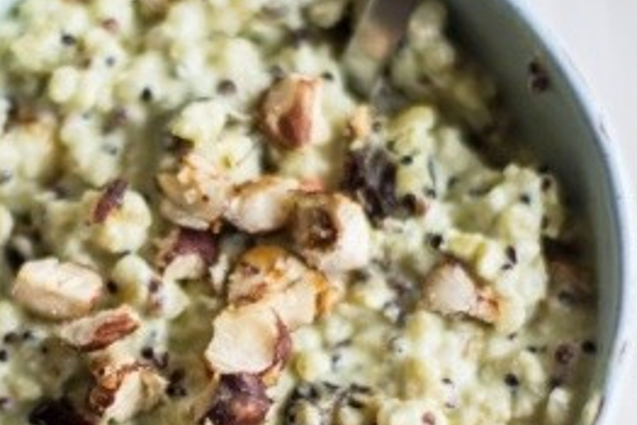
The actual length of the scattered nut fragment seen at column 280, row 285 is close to 1.5 centimeters.
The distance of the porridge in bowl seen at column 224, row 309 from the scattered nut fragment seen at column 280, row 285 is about 0.9 centimeters.
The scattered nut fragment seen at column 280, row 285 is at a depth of 37.4 centimeters.
